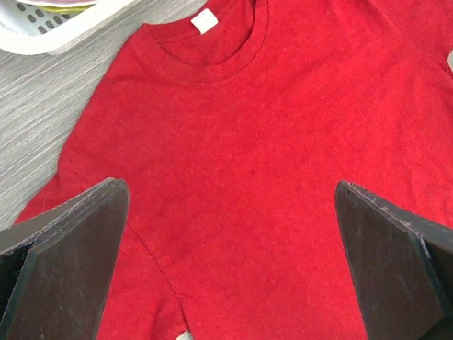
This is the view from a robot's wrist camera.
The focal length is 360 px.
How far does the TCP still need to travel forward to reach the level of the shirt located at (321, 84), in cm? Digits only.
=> 26.4
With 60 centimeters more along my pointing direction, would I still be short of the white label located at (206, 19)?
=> No.
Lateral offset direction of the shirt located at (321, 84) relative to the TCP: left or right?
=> right
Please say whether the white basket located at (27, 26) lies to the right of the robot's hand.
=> No.
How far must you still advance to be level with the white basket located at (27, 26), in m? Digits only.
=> 0.244
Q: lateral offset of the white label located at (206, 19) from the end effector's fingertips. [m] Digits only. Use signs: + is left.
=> 0.032
